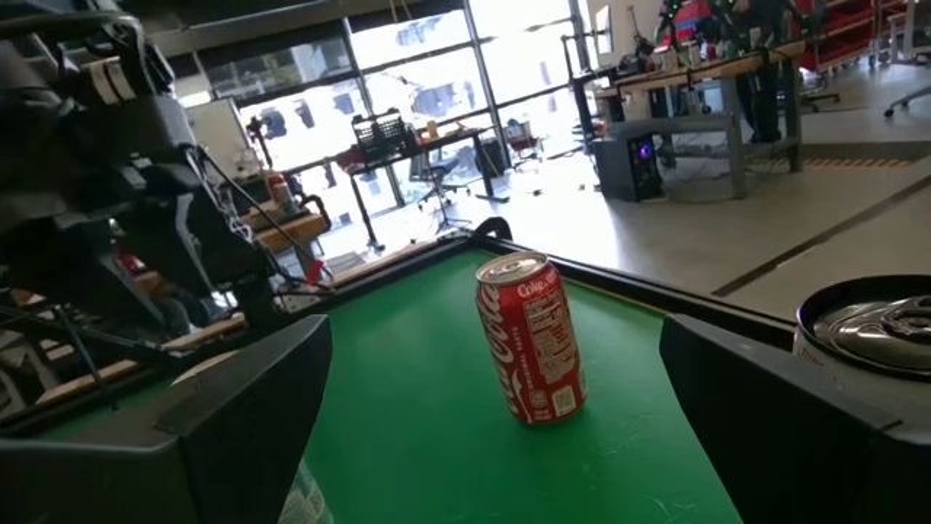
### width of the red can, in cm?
5.9 centimetres

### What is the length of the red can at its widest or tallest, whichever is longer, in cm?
12.5 centimetres

